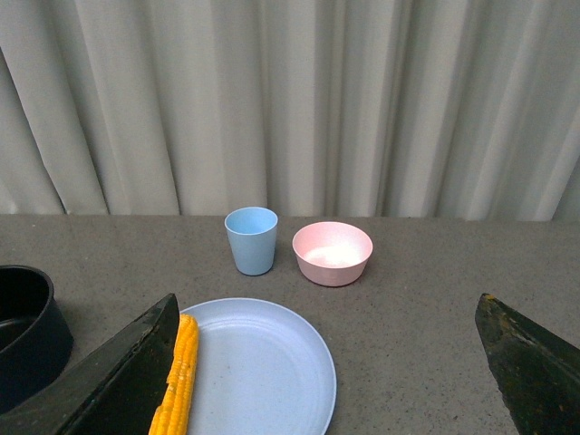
**Estimate the distance from the camera to pixel (529, 323).**
Somewhere near 8.4 centimetres.

**Depth estimate for pixel (182, 394), please.**
It's 34.0 centimetres away.

**Next: pixel (326, 112) or pixel (106, 67), which is closer to the camera?**
The closer one is pixel (106, 67).

**Which is more close to camera, pixel (264, 321) or pixel (516, 258)?**
The closer one is pixel (264, 321).

**From the camera, how far is pixel (226, 40)?**
Roughly 54.2 centimetres.

**Could you tell me how far apart pixel (516, 258) and pixel (182, 394) really are?**
Estimated: 54.2 centimetres.

